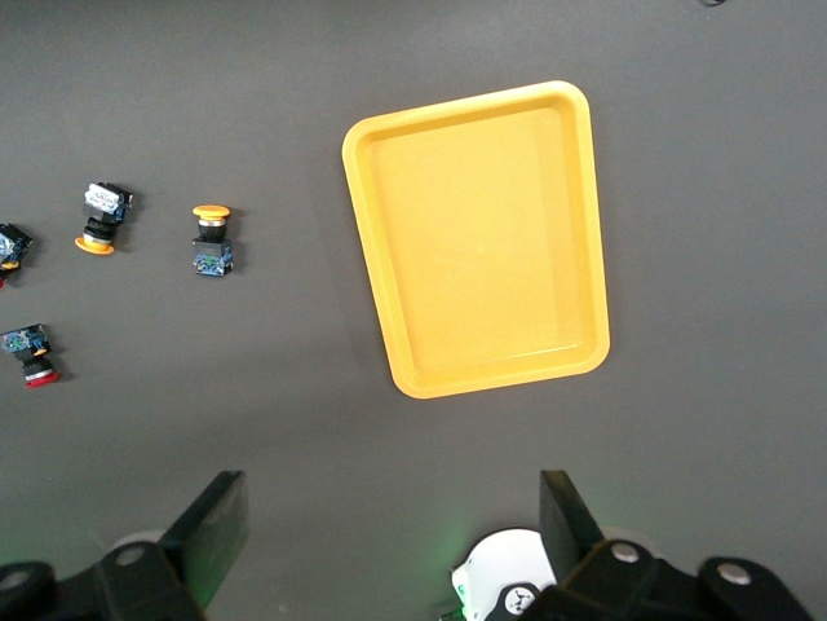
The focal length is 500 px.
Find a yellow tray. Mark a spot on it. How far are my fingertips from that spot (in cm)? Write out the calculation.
Where the fingertips would meet: pixel (384, 494), depth ≈ 16.4 cm
Yellow tray: pixel (474, 188), depth ≈ 56.7 cm
Ahead = object depth - fingertip depth = 56.7 - 16.4 = 40.3 cm
Right of the fingertips ≈ 7.6 cm
Down from the fingertips ≈ -20.1 cm
Distance = sqrt(ahead^2 + right^2 + down^2) = sqrt(40.3^2 + 7.6^2 + (-20.1)^2) = 45.7 cm
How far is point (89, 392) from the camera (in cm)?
67.0
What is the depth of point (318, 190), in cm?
57.8
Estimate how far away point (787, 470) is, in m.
0.67
